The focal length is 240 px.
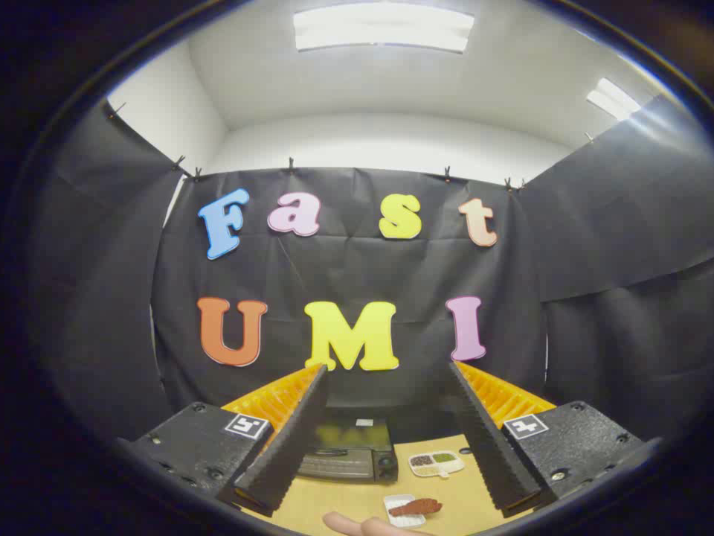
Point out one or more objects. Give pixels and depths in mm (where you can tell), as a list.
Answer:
- long ceiling light (383, 28)
- white wall (385, 152): 1718 mm
- light wooden tabletop (348, 494)

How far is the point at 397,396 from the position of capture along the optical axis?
80.6 cm

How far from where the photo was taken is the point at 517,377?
2.611 ft

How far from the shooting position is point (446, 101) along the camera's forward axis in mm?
1602

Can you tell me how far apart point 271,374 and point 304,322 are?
0.289 m

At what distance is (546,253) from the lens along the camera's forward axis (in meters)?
0.900

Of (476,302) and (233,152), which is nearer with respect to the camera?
(476,302)

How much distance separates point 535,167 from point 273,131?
2617 mm

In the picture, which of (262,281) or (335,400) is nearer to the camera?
(335,400)

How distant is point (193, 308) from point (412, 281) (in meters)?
1.006

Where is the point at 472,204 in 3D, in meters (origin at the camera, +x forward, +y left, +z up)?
(1.082, -0.579, 0.380)

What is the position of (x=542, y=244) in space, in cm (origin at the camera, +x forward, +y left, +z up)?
(92.6, -91.5, 14.2)

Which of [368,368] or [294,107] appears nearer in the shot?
[368,368]

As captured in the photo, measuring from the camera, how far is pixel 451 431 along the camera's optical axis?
2.398 ft

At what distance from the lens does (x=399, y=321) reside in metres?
0.935

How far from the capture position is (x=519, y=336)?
2.829ft

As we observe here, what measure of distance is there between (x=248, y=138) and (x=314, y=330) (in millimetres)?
2216

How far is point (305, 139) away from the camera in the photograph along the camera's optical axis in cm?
181.3
